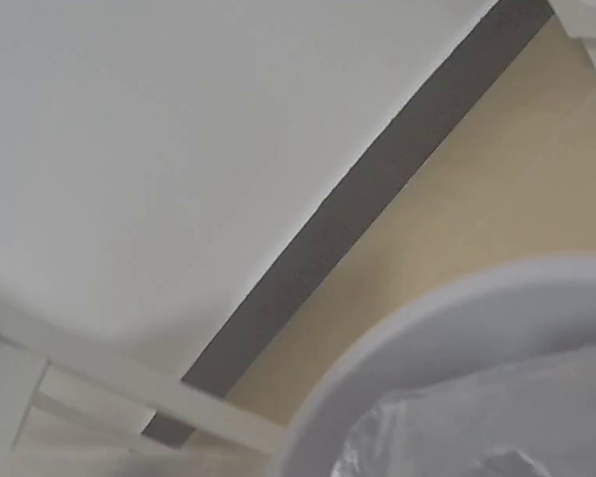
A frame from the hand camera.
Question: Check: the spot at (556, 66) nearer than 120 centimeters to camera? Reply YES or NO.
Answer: YES

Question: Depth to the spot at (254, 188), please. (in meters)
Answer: I'd estimate 0.619 meters.

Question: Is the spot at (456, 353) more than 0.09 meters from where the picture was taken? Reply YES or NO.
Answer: YES

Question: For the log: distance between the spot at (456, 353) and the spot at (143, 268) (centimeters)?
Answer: Straight line: 54.1 centimeters.

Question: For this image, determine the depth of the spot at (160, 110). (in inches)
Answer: That's 21.6 inches.

